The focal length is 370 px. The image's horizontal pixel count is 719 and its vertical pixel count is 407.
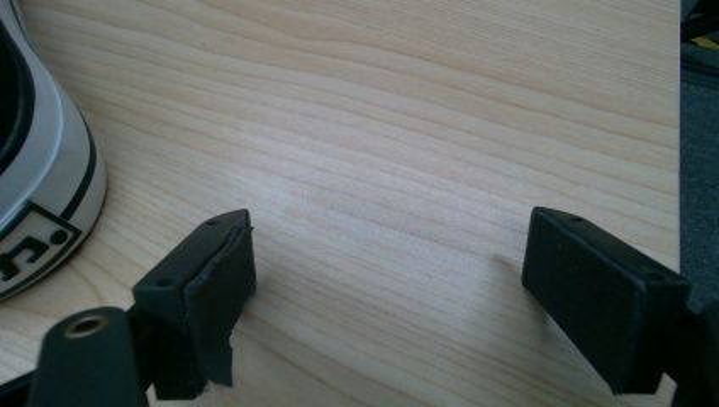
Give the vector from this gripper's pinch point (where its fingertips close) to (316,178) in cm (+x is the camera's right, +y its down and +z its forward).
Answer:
(-2.3, -1.7, 0.9)

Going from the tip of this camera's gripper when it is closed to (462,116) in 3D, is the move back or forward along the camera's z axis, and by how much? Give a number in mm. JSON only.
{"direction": "forward", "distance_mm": 24}

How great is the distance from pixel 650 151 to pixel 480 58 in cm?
7.1

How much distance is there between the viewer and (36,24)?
158mm

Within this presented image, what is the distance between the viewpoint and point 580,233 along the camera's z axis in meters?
0.075

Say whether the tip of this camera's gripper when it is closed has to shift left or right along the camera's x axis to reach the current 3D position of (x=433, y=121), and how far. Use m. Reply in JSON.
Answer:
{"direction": "right", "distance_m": 0.019}

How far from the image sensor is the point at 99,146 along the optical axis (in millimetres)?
127

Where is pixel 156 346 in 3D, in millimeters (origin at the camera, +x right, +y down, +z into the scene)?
(-34, 24, 61)

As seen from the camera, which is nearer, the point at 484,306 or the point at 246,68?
the point at 484,306

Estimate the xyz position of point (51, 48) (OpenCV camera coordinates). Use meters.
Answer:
(-0.127, -0.065, 0.151)

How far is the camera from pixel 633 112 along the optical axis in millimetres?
139

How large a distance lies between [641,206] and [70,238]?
17.3cm

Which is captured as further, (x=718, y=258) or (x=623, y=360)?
(x=718, y=258)

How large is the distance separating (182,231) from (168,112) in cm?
5.1

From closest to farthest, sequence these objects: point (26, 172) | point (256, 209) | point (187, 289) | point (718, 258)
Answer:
point (187, 289)
point (26, 172)
point (256, 209)
point (718, 258)

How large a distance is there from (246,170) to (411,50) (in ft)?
0.282

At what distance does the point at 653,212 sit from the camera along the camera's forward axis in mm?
117

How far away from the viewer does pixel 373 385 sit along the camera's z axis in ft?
0.301

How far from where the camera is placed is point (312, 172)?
123mm

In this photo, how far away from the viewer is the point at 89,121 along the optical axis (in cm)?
13.2

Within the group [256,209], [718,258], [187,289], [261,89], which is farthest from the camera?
[718,258]

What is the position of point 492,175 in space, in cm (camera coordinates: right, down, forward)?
(4.5, -1.0, 12.4)

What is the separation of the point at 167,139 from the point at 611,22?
0.642 ft

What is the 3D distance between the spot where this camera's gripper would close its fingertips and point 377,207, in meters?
0.009

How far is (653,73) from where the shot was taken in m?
0.150

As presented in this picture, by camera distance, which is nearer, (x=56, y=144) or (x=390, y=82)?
(x=56, y=144)

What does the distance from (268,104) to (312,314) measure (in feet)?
0.263
